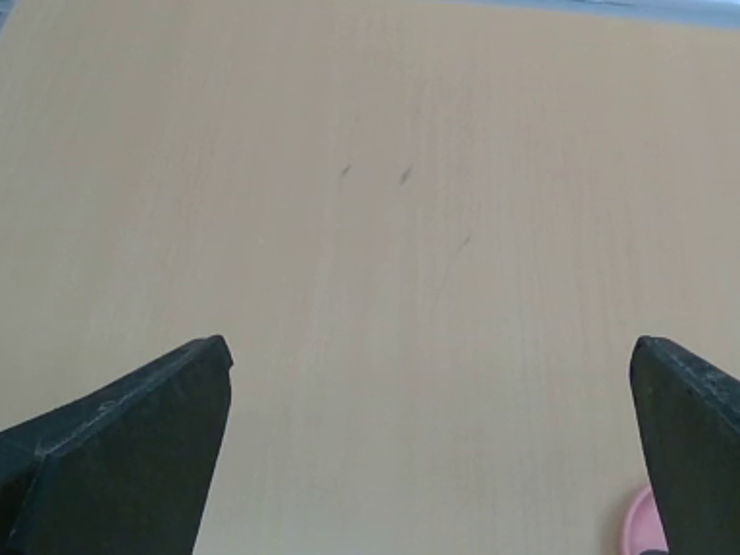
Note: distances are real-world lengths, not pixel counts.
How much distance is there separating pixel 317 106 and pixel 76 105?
0.447 ft

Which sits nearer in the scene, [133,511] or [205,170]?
[133,511]

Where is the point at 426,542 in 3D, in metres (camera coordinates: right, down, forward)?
(0.024, 0.111, 0.316)

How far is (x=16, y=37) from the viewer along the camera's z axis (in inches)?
18.97

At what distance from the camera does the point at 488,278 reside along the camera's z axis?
38.5 centimetres

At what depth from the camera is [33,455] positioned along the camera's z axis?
9.3 centimetres

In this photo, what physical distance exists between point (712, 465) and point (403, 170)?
0.33 m

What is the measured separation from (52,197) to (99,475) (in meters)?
0.35

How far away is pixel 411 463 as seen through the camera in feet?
1.10

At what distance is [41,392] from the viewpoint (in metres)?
0.35

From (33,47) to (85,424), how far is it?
17.20 inches

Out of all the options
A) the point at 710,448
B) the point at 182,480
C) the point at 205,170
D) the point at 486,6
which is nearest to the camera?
the point at 710,448

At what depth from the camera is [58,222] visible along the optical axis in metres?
0.41

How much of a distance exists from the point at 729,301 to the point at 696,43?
0.20 metres

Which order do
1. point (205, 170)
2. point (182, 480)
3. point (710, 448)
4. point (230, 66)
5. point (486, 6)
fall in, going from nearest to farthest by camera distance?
point (710, 448) → point (182, 480) → point (205, 170) → point (230, 66) → point (486, 6)

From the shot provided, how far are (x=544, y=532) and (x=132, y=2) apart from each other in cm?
40.7

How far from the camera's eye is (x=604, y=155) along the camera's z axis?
1.411 ft

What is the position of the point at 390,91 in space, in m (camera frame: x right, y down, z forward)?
(0.013, -0.113, 0.457)

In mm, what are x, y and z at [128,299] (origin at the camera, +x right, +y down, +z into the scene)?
(-116, 11, 380)

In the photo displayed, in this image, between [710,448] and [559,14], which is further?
[559,14]

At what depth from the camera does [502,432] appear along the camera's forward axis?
34.1 cm

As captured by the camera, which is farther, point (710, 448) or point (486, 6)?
point (486, 6)

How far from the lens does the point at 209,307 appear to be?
377 mm
